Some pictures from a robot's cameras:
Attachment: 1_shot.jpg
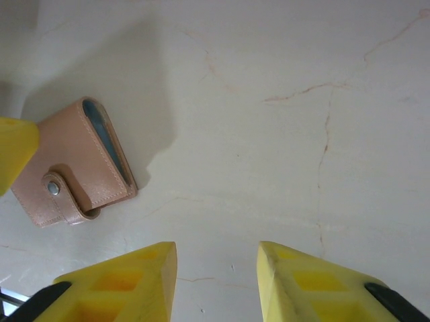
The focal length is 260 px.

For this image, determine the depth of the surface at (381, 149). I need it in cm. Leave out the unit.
13.9
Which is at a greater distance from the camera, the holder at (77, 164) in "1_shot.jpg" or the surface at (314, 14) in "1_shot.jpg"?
holder at (77, 164) in "1_shot.jpg"
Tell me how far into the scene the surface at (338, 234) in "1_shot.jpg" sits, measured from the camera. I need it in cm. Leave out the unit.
15.7
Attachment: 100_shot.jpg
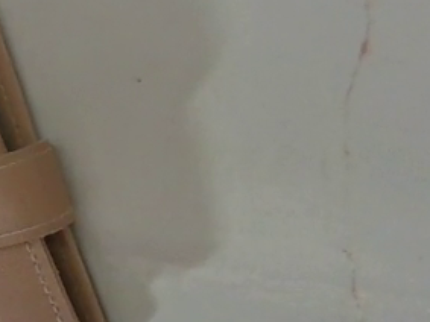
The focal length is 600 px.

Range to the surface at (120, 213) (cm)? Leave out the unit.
15.2
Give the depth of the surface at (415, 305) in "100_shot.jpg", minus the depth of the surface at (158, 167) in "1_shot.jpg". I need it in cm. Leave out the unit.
-3.8
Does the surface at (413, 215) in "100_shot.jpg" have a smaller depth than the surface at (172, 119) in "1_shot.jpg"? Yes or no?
yes
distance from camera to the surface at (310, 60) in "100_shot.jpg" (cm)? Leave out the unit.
13.8
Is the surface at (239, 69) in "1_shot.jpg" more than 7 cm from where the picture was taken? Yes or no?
yes
